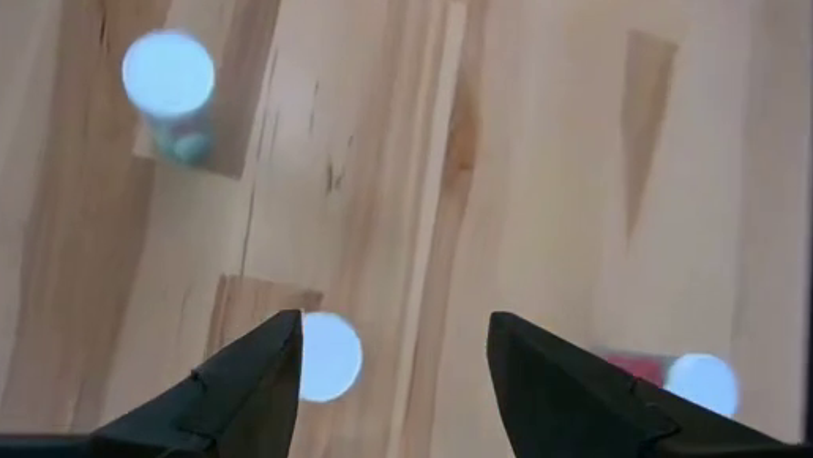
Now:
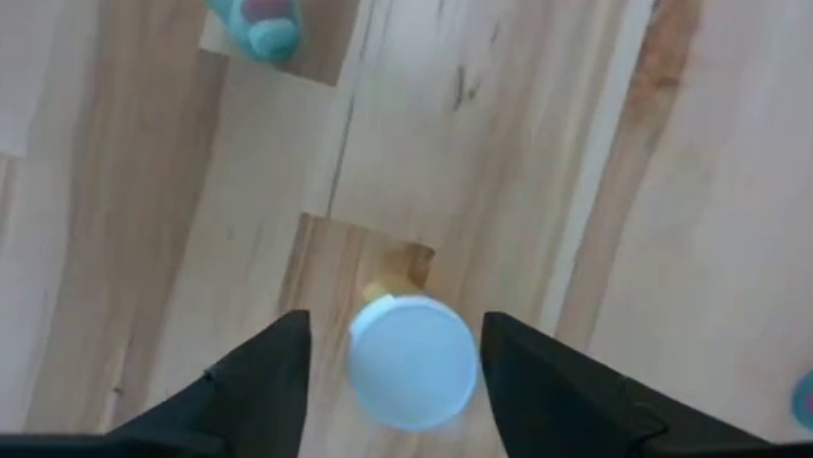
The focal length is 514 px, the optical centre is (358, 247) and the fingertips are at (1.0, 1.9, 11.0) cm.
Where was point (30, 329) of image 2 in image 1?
out of view
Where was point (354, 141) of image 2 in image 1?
[257, 219]
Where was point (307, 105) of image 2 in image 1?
[219, 194]
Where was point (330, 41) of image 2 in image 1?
[233, 147]
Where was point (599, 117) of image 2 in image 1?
[426, 191]
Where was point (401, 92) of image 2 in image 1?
[289, 184]
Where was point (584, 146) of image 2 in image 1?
[419, 212]
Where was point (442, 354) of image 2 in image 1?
[337, 364]
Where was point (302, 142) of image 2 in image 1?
[217, 222]
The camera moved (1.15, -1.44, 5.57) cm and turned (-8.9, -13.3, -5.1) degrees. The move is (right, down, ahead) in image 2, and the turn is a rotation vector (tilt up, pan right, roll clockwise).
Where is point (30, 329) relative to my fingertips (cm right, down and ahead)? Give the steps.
Same point in image 1: out of view, so can't triangulate
Depth by eye ≈ 16.2 cm
Right of the camera ≈ -10.5 cm
Down from the camera ≈ 2.6 cm
From the fingertips = (right, down, depth) - fingertips = (-10.5, 2.6, 16.2) - (1.0, 1.9, 11.0) = (-11.5, 0.7, 5.2) cm
Is that point where the fingertips would close? no
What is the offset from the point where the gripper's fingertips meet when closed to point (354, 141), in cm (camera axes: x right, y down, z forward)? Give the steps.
Same point in image 1: (257, 219)
Lens distortion: small
Without the rotation = (257, 219) rotated by (8.9, 13.3, 5.1) degrees = (383, 135)
Shift in x = 383 - 354 = 29 px
Pixels from centre = 383 - 358 = 25 px
Depth = (focal length * move right - pixels from centre * move ahead) / shift = (514 * 1.15 - 25 * 5.57) / 29 = (591.1 - 139.25) / 29 = 451.85 / 29 = 15.6 cm
Right of the camera = (x - centre x) * depth / focal length = (354 - 358) * 15.6 / 514 = -0.1 cm
Down from the camera = (y - centre y) * depth / focal length = (141 - 247) * 15.6 / 514 = -3.2 cm
From the fingertips = (right, down, depth) - fingertips = (-0.1, -3.2, 15.6) - (1.0, 1.9, 11.0) = (-1.1, -5.1, 4.6) cm
Is that point where the fingertips would close? no
